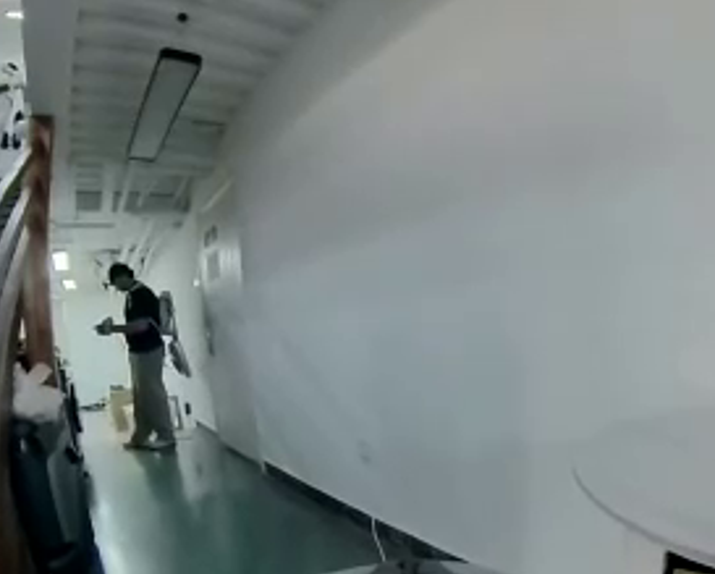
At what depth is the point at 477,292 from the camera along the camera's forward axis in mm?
1180

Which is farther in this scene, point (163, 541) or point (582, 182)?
point (163, 541)

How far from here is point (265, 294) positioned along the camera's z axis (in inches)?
98.52

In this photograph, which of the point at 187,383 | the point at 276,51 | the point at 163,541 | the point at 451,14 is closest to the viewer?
the point at 451,14

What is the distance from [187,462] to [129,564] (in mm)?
1679

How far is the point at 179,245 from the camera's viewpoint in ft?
15.139

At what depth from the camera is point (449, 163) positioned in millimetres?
1287

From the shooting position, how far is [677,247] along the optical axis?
0.717 m

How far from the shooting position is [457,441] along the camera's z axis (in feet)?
4.031

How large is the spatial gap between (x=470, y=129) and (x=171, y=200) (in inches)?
156.13

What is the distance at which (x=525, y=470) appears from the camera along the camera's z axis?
1.004 m

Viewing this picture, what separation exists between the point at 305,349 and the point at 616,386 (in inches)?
61.83

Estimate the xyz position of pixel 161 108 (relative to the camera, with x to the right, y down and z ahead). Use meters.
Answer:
(-1.166, -1.077, 2.263)

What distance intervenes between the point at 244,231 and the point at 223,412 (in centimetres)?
165.7

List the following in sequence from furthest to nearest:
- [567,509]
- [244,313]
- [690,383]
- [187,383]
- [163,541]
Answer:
1. [187,383]
2. [244,313]
3. [163,541]
4. [567,509]
5. [690,383]

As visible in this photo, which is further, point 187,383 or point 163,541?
point 187,383

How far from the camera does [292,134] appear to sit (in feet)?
7.321

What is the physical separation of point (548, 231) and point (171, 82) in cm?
204.8

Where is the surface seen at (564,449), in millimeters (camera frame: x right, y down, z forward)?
(555, 427, 909)

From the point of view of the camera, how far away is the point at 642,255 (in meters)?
0.779

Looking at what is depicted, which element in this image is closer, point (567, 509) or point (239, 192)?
point (567, 509)

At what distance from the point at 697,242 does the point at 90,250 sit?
599.4cm

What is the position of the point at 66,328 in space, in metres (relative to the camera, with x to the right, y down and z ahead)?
(-4.180, 0.439, 5.169)
